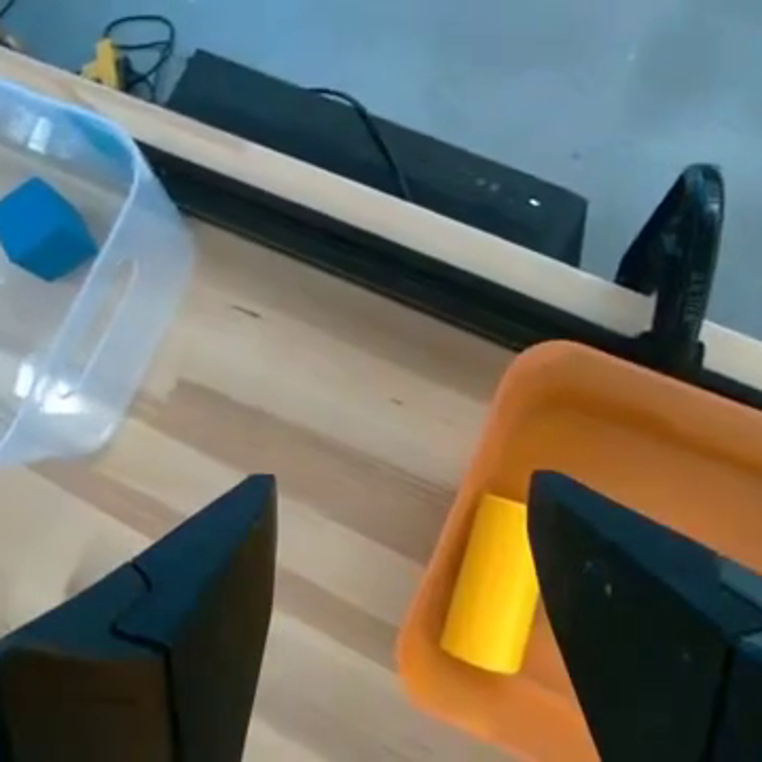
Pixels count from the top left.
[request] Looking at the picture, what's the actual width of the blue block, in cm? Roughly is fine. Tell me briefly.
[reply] 4 cm, roughly.
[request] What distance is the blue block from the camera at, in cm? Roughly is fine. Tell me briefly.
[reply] About 30 cm.
